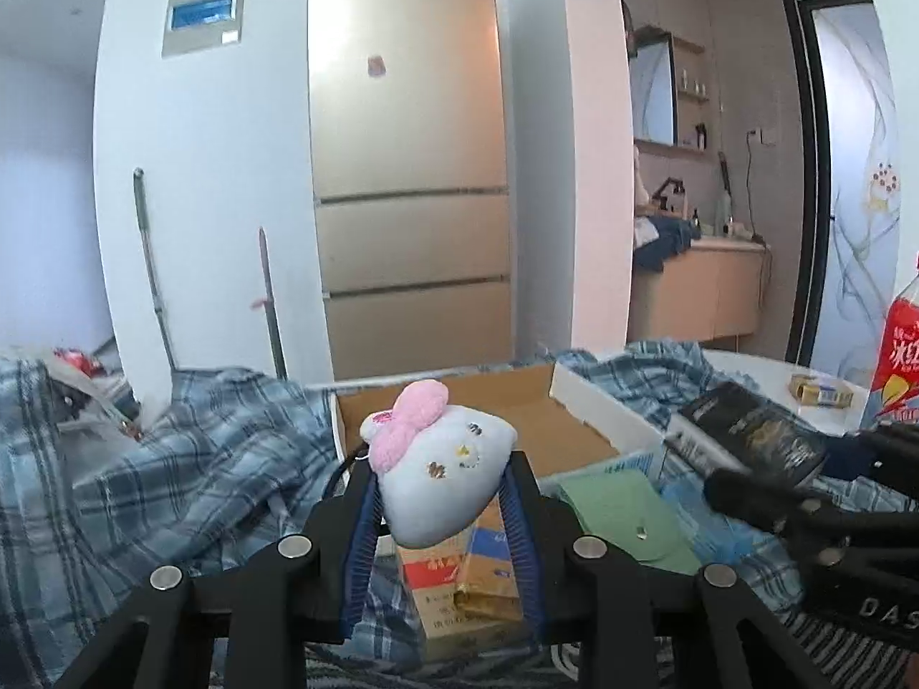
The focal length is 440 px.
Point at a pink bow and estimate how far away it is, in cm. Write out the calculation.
Position in the image: (420, 404)
Opposite edges: (369, 460), (441, 383)
Size in the image = √((441 − 369)² + (460 − 383)²) = 105 px
True size ≈ 2.8 cm
Depth = focal length × true size ÷ size in the image = 440 × 2.8 ÷ 105 = 11.7 cm
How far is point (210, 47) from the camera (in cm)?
119.4
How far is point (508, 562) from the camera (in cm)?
20.2
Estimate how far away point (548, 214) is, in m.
1.47
